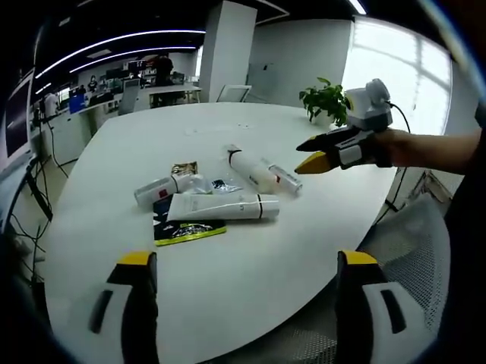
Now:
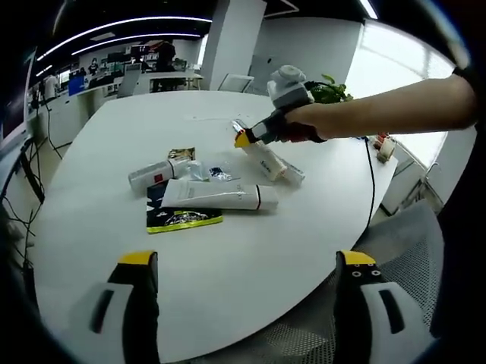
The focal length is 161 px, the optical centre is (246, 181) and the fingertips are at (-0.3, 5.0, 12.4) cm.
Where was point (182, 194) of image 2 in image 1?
[187, 207]
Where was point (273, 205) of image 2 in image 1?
[275, 213]
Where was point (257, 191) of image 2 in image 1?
[259, 200]
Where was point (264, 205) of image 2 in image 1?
[266, 213]
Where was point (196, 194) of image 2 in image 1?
[200, 207]
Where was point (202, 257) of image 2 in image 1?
[208, 266]
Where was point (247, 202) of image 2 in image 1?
[249, 211]
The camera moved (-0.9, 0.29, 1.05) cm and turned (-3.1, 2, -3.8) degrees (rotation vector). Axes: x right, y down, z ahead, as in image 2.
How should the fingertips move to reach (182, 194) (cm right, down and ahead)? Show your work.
Match in image 1: (187, 207)
Lens distortion: small
Corrected for the turn = (187, 207) rotated by (3.1, -2, 3.8) degrees = (180, 194)
Shift in x = 180 - 182 = -2 px, too small to triangulate
Depth by eye ≈ 24.3 cm
Right of the camera ≈ -10.3 cm
Down from the camera ≈ 2.1 cm
From the fingertips = (right, down, depth) - fingertips = (-10.3, 2.1, 24.3) - (-0.3, 5.0, 12.4) = (-10.0, -2.9, 11.9) cm
Is that point where the fingertips would close? no
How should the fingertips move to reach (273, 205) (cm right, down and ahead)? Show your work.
Match in image 1: (275, 213)
Lens distortion: small
Corrected for the turn = (275, 213) rotated by (3.1, -2, 3.8) degrees = (267, 206)
Shift in x = 267 - 273 = -6 px, too small to triangulate
Depth by eye ≈ 26.6 cm
Right of the camera = (x - centre x) * depth / focal length = (273 - 246) * 26.6 / 161 = 4.5 cm
Down from the camera = (y - centre y) * depth / focal length = (205 - 181) * 26.6 / 161 = 4.0 cm
From the fingertips = (right, down, depth) - fingertips = (4.5, 4.0, 26.6) - (-0.3, 5.0, 12.4) = (4.8, -1.0, 14.2) cm
Is that point where the fingertips would close? no
